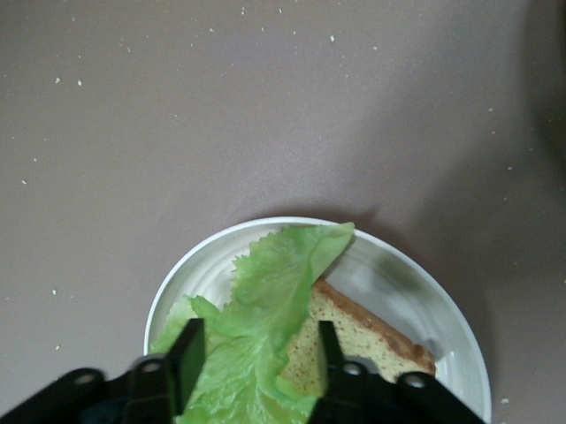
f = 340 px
Q: For the surface at 113,261 and the surface at 305,22, whose distance to the camera is larger?
A: the surface at 113,261
Q: Is it the surface at 331,33 or the surface at 233,202 that's closer to the camera?
A: the surface at 331,33
Q: How far is the surface at 553,144 from me, looking through this camera? Round it. Spell it out.
A: sixteen centimetres
Q: More than 10 centimetres between the camera and the surface at 40,237?
A: yep
Q: What's the camera's distance to the surface at 204,244? Round it. Spell it out.
A: twenty centimetres
Q: how far is the surface at 113,261 from the surface at 553,144 in real life
Round it. Spell it out.
A: twenty-eight centimetres
